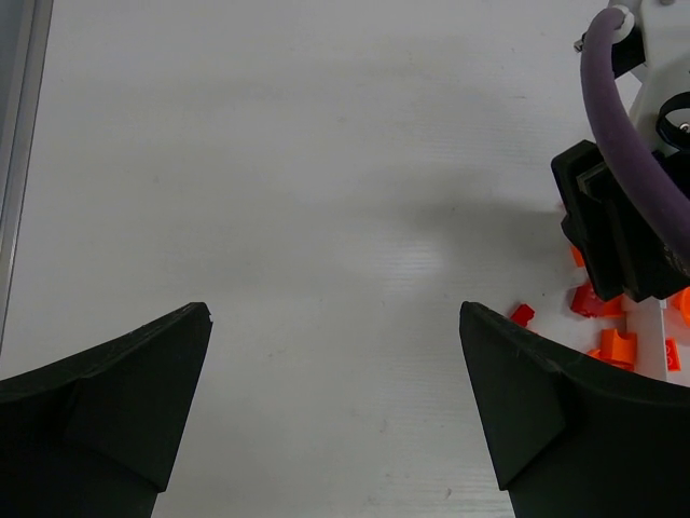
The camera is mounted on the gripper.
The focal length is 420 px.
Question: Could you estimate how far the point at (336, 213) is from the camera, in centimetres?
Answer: 33.0 cm

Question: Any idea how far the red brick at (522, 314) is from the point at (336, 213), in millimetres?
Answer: 160 mm

